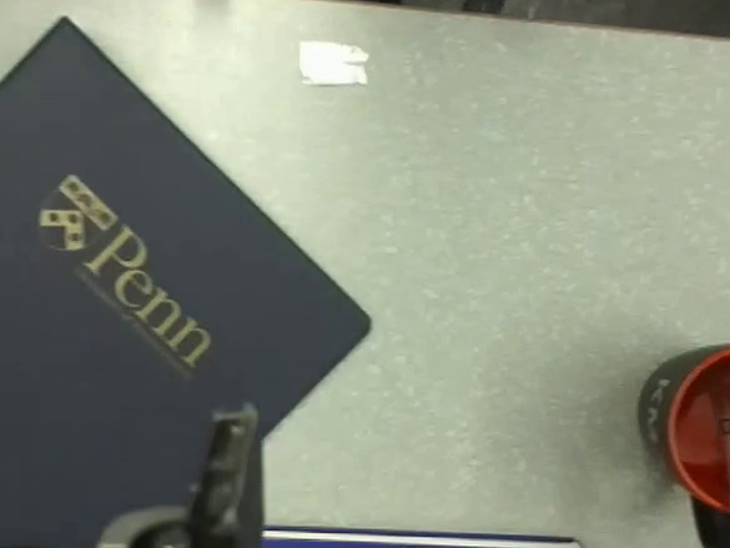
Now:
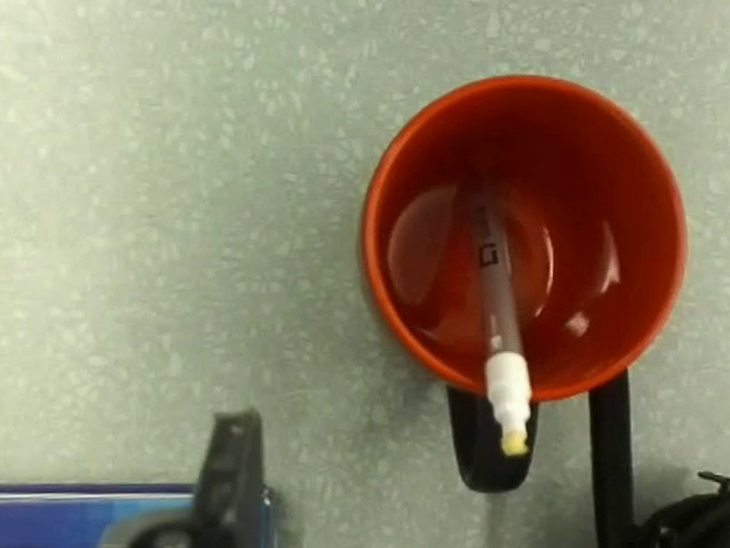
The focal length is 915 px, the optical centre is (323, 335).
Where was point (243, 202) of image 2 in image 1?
[564, 371]
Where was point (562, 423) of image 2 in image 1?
out of view
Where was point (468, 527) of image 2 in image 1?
out of view
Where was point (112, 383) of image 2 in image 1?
[484, 475]
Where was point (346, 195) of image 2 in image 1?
[626, 367]
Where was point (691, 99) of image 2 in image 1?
out of view
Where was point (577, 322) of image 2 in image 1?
out of view
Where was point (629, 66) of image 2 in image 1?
out of view
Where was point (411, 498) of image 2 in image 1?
out of view
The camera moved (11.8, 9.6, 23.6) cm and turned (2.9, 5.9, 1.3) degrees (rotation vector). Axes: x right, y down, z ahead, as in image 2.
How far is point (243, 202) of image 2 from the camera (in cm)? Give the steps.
In image 1: (564, 371)
Lens distortion: small
With the camera's turn undone = (564, 371) rotated by (-2.9, -5.9, -1.3) degrees = (467, 412)
Shift in x = 467 − 243 = 224 px
Pixels from centre = 467 − 323 = 144 px
Depth = (focal length × move right − pixels from centre × move ahead) ÷ shift = (915 × 11.8 − 144 × 23.6) ÷ 224 = (10797 − 3398.4) ÷ 224 = 7398.6 ÷ 224 = 33.0 cm
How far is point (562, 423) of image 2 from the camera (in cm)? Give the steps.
In image 1: out of view, so can't triangulate
Depth by eye ≈ 33.3 cm
